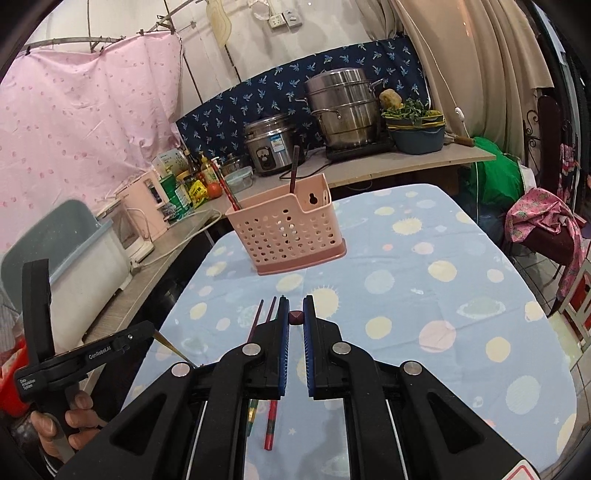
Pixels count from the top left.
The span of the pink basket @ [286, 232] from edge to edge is 7 inches.
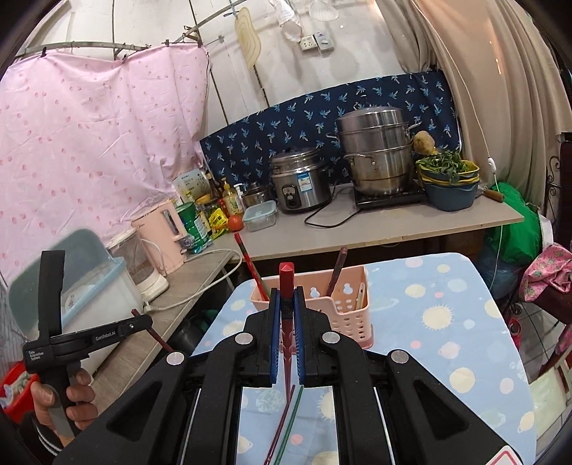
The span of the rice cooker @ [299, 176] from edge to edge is 9 inches.
